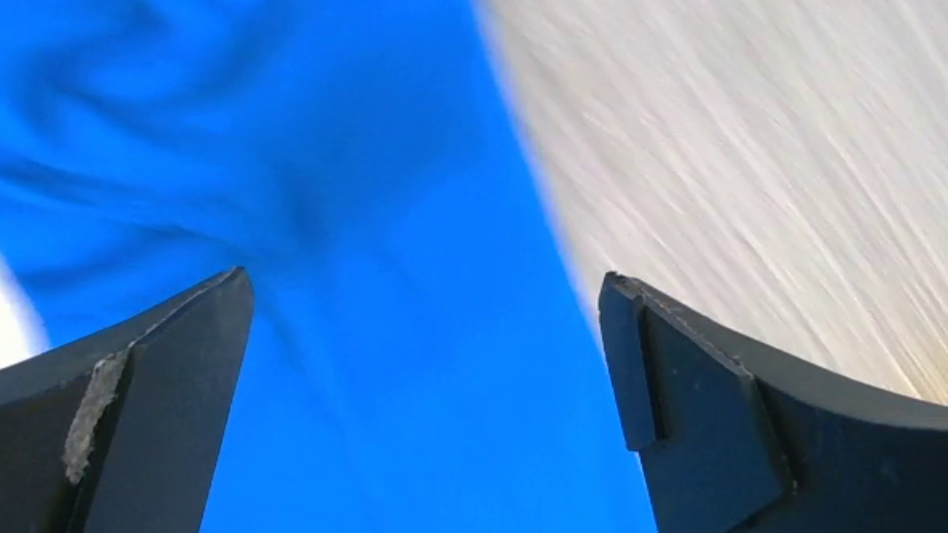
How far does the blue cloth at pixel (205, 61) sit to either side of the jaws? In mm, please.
86 mm left
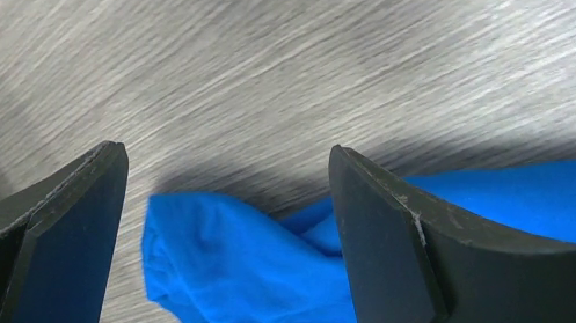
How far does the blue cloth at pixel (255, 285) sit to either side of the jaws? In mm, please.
12 mm right
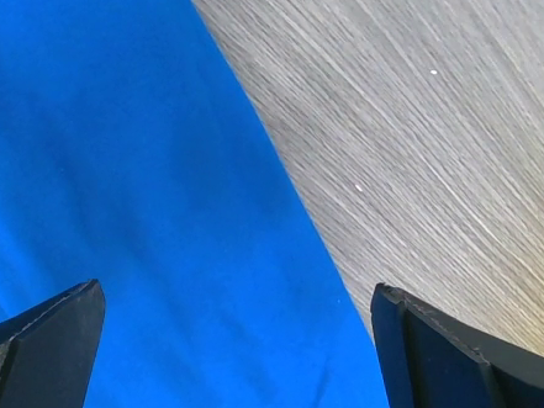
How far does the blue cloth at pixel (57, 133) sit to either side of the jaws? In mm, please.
69 mm left
